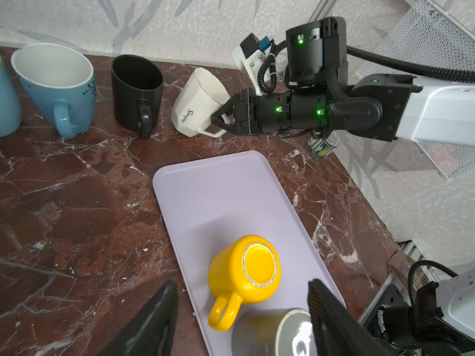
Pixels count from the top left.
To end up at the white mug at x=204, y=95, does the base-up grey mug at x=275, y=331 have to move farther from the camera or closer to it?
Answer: farther
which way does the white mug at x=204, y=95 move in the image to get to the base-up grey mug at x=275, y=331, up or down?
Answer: down
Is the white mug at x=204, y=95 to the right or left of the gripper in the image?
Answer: left
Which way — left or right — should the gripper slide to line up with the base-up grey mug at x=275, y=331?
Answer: right
